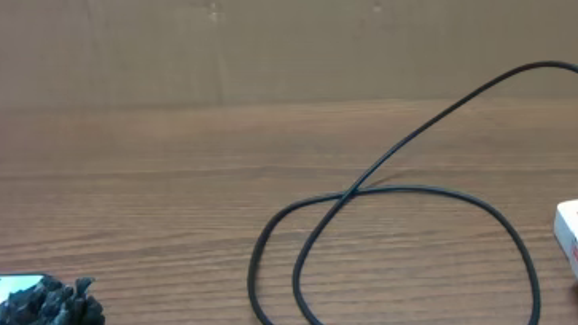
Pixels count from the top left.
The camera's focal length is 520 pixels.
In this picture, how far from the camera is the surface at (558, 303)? 32.2 cm
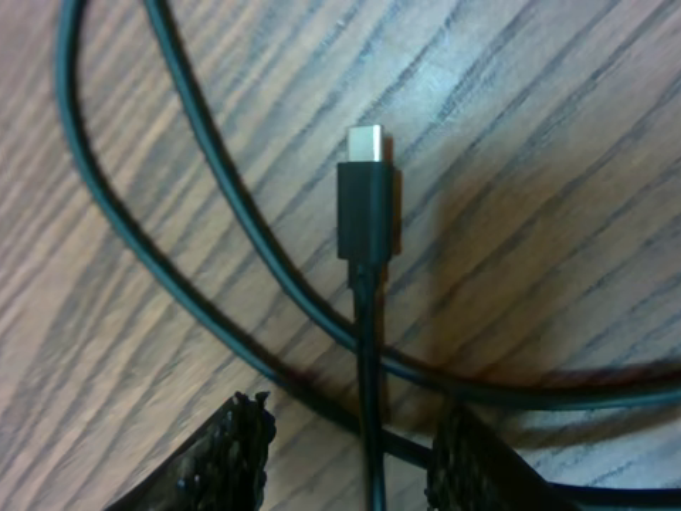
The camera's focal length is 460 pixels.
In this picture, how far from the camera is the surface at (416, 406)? 10.8 cm
